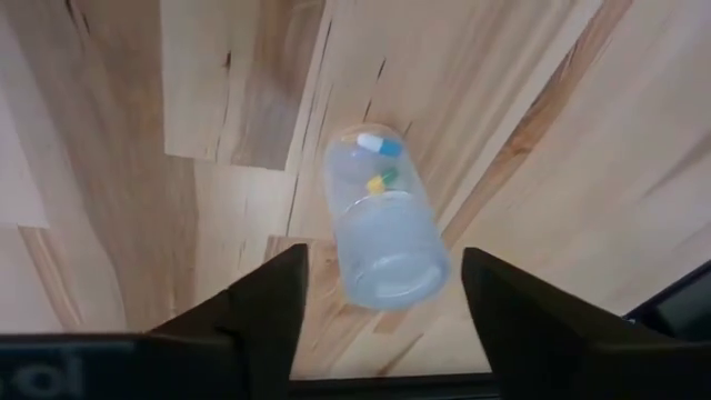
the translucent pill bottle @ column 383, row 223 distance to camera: 11.0 cm.
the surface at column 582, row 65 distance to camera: 13.5 cm.
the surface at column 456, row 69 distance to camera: 12.8 cm.
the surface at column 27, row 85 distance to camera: 11.0 cm.
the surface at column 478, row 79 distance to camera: 13.2 cm.
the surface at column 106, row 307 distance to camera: 18.9 cm.
